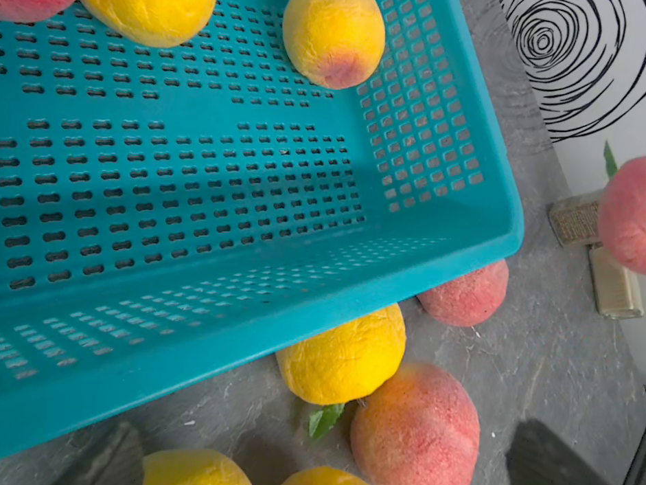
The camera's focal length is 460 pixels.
How far from the camera would you say the spot at pixel (x=158, y=416) is, in centimeters? Format: JSON
=> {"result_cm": 25}
Is the distance from the camera to the spot at pixel (x=550, y=254) smaller than the distance from the camera to the spot at pixel (x=453, y=441)? Format: JSON
=> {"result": false}
Out of the spot at pixel (x=70, y=103) and the spot at pixel (x=283, y=400), which one is the farther away? Format: JSON
=> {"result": "spot at pixel (x=283, y=400)"}
What's the camera depth reading for the spot at pixel (x=465, y=64), in centimeters? Format: JSON
=> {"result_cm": 32}
Please estimate how far the spot at pixel (x=550, y=254) lies from the spot at pixel (x=70, y=103). (in centimeters) Format: JSON
=> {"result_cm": 54}
How far from the camera would you say the spot at pixel (x=303, y=218) is, in centimeters? Format: JSON
=> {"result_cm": 33}
How far is the spot at pixel (x=158, y=416) located from the spot at pixel (x=303, y=218), in centimeters? Format: JSON
=> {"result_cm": 14}
